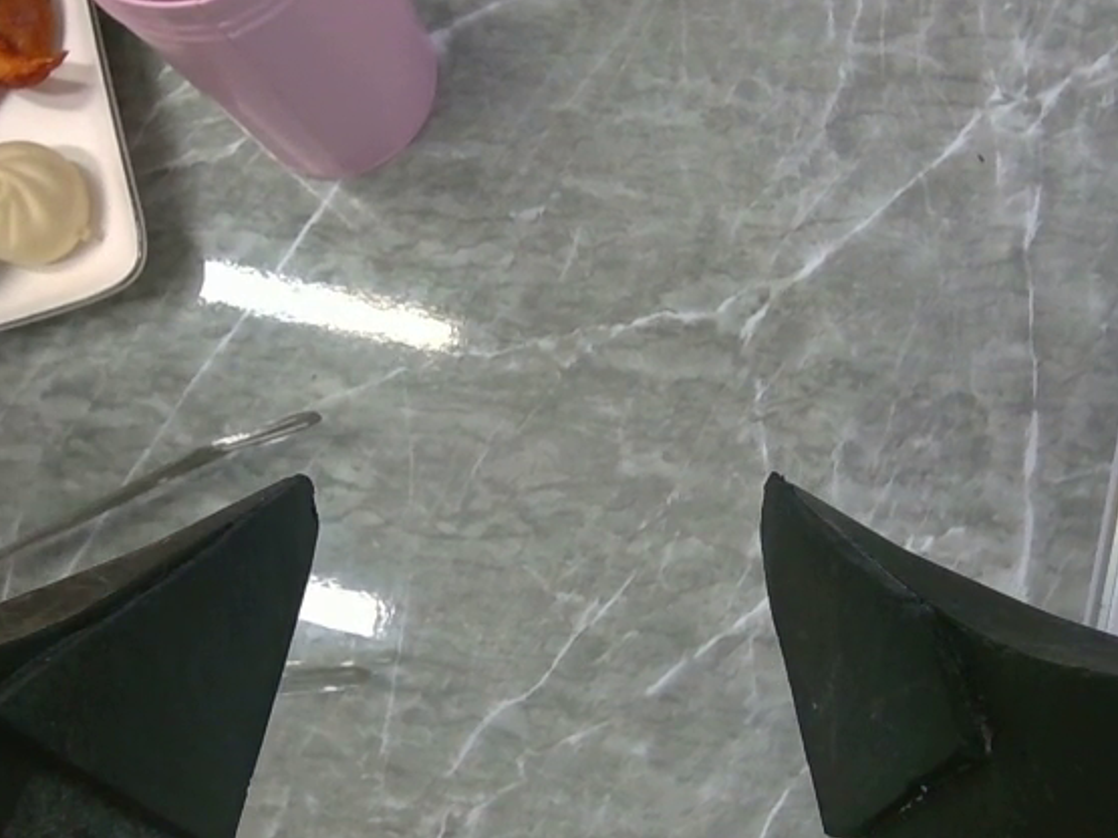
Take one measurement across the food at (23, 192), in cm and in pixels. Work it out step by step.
Real span ~ 5.9 cm
Endpoints: (23, 142), (23, 264)
Span in the image = 264 - 142 = 122 px
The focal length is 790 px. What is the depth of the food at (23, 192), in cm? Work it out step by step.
Depth = focal length * real span / span in the image = 790 * 5.9 / 122 = 38.2 cm
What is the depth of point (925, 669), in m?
0.080
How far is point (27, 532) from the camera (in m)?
0.402
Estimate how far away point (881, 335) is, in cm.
38.2
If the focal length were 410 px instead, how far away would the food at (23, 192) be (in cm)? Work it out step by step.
Depth = focal length * real span / span in the image = 410 * 5.9 / 122 = 19.8 cm
